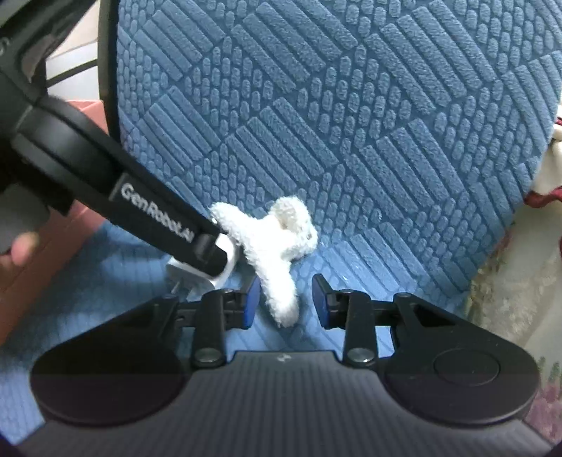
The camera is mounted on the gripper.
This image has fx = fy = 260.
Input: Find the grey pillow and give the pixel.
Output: Not in view
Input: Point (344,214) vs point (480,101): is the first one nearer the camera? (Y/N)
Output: N
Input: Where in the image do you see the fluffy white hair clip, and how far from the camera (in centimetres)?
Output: (270,253), 18 centimetres
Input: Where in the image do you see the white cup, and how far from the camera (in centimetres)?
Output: White cup not visible
